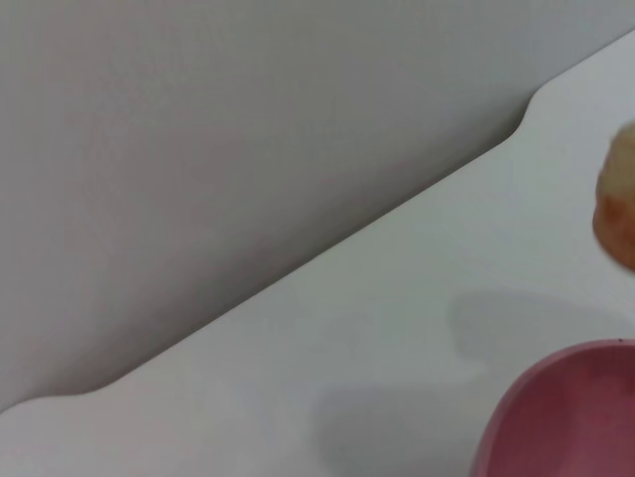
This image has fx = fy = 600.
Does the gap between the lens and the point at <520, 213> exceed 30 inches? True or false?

False.

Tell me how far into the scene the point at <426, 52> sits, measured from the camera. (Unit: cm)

Maybe 35.3 centimeters.

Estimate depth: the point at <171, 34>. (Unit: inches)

Depth: 10.5 inches.

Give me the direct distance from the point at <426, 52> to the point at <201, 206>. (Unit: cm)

Around 15.7 centimeters.

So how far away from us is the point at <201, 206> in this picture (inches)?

13.3 inches, roughly.

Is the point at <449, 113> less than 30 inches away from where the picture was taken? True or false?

True.

